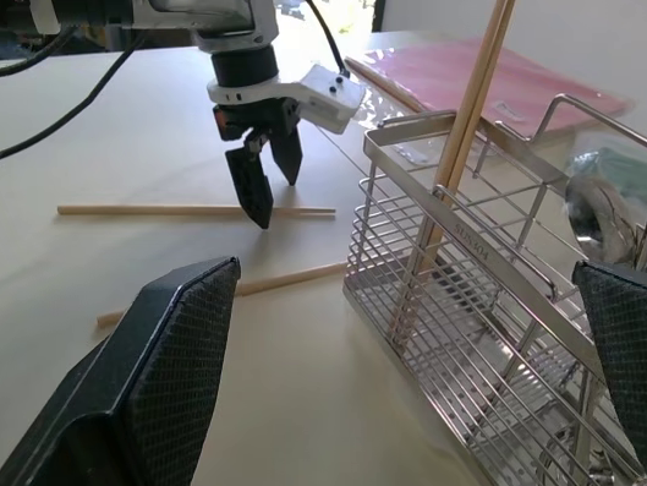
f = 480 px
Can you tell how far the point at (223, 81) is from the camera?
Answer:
0.351 metres
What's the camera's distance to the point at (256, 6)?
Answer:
0.315 metres
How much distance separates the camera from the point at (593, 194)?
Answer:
0.203 metres
